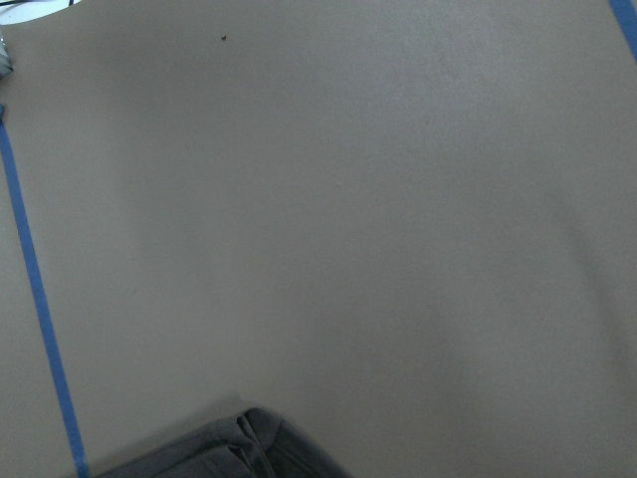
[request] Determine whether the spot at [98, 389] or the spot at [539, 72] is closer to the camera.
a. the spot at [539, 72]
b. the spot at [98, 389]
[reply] a. the spot at [539, 72]
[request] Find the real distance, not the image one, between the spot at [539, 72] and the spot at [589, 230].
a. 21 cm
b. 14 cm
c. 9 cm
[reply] c. 9 cm
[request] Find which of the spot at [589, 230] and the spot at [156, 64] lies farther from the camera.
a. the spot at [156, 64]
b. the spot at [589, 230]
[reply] a. the spot at [156, 64]
